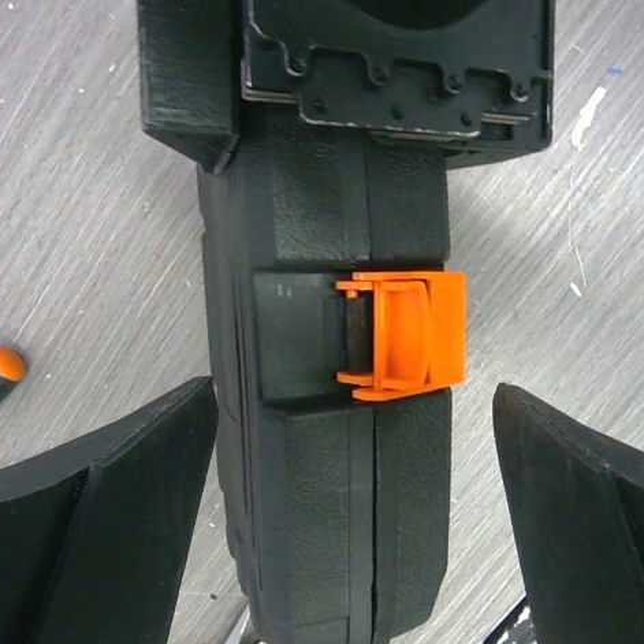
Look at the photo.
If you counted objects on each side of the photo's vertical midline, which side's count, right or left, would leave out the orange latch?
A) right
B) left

B) left

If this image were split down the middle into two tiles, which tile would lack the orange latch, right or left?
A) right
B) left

B) left

